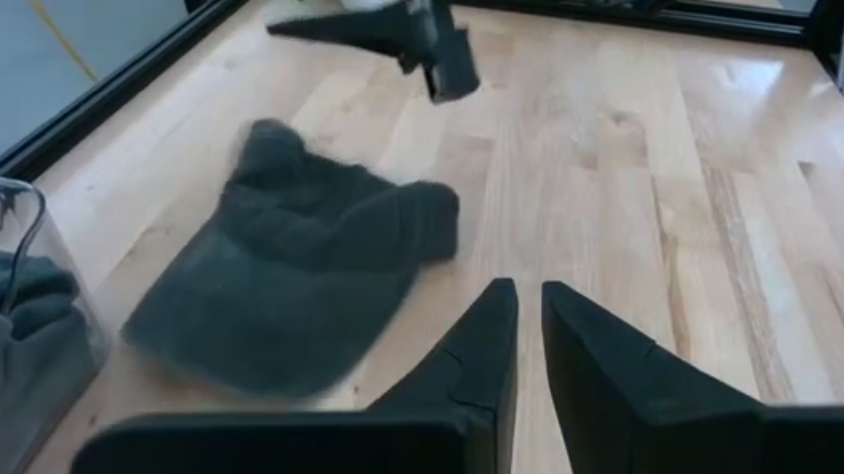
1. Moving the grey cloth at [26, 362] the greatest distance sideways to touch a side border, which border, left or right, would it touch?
right
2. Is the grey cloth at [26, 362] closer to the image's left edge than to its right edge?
yes
